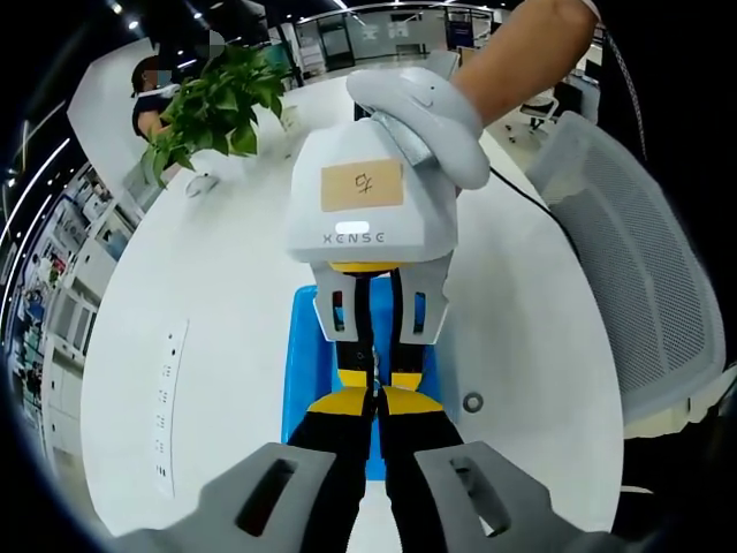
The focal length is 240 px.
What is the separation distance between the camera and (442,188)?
86 millimetres

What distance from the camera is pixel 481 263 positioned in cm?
26.9

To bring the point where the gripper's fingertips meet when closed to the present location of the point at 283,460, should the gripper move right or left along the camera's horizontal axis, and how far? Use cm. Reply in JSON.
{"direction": "left", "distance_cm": 2.7}

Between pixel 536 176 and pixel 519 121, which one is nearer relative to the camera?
pixel 536 176

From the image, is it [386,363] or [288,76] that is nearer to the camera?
[386,363]

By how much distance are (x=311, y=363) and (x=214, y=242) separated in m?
0.33

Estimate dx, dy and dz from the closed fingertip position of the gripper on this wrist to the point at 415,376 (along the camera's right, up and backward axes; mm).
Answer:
(24, -7, -36)

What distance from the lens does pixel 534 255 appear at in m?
0.26

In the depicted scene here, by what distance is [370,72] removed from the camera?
0.203 ft

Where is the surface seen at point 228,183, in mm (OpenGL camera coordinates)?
(-371, 240, -511)

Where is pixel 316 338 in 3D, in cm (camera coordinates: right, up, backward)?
(-5.8, -6.1, -23.6)

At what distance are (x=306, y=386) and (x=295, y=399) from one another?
23 mm

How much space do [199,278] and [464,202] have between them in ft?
1.46

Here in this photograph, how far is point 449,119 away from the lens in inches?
2.37

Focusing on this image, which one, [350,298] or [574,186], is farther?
[574,186]

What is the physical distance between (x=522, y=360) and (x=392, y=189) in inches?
8.73

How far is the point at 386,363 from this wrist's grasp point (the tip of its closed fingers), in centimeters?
10.9

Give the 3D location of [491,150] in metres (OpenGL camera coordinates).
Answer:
(0.240, 0.259, -0.406)

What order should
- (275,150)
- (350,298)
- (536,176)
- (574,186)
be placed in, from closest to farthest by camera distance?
(350,298) → (574,186) → (536,176) → (275,150)

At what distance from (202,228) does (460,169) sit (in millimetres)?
537

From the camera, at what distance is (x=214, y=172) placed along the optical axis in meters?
0.50

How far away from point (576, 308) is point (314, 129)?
2.371 ft

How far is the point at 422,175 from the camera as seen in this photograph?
7.5 cm

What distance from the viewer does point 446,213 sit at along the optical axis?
0.09 meters

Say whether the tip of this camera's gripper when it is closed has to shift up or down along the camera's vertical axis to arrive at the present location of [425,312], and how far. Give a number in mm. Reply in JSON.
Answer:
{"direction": "up", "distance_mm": 37}

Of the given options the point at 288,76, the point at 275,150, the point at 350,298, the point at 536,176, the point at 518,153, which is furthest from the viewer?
the point at 518,153

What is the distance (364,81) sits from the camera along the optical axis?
6.2 cm
